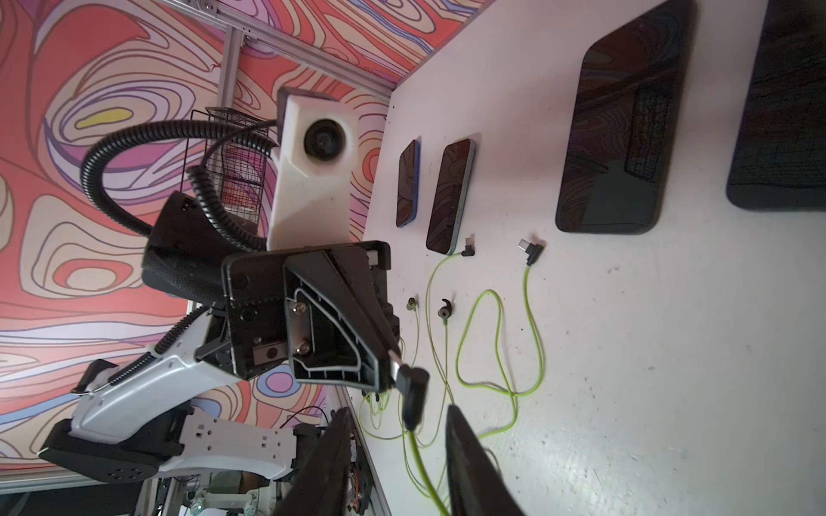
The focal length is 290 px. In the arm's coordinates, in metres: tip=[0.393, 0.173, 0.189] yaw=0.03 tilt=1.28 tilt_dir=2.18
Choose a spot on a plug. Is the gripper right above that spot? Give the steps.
Plug: pixel (411, 389)
Going straight down, the gripper lands at: (668, 421)
Offset right in the image ≈ -0.003 m
Offset up in the image ≈ 0.010 m
Image right, in the arm's axes = (cos(yaw), sin(yaw)) = (cos(0.03), sin(0.03)) = (1.000, 0.030)
Image up, in the arm's axes = (-sin(yaw), cos(yaw)) = (-0.030, 1.000)
Move = offset right × image right + offset up × image up = -0.003 × (1.000, 0.030) + 0.010 × (-0.030, 1.000) = (-0.003, 0.010) m
Target = tip + move = (0.393, 0.173) + (-0.003, 0.010) = (0.390, 0.183) m
Distance to move = √((-0.003)² + 0.010²) = 0.010 m
Lined up (within 0.02 m)? 0.010 < 0.02, so yes
